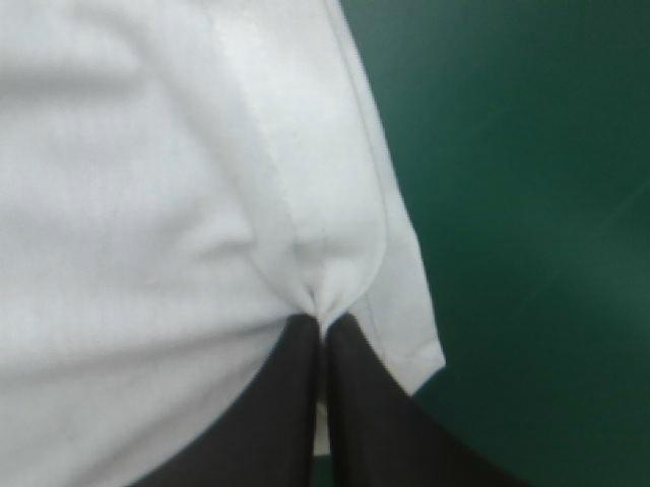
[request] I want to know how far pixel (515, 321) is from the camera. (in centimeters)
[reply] about 12.0 centimeters
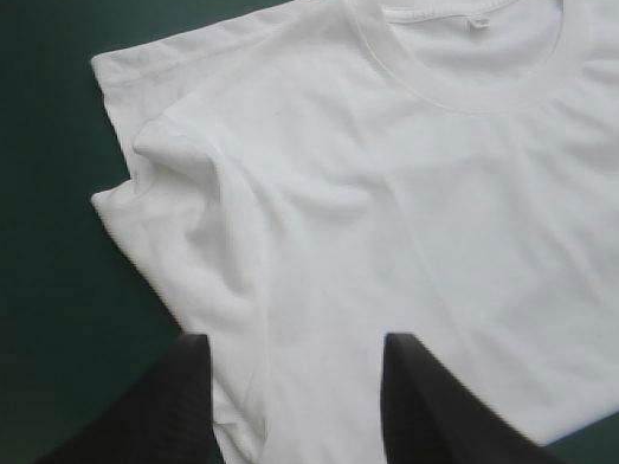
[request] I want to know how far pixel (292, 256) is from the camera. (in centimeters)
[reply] about 36.3 centimeters
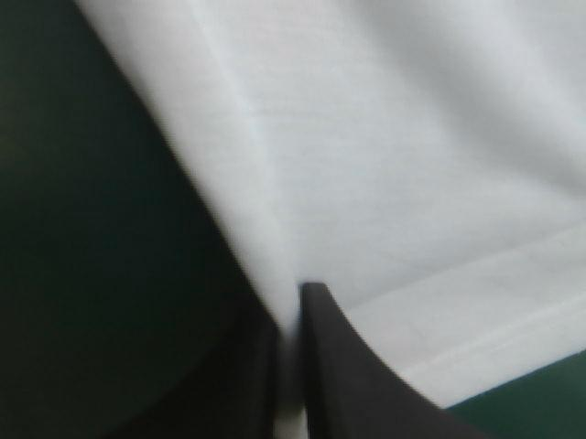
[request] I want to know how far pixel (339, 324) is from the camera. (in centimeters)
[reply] about 9.3 centimeters
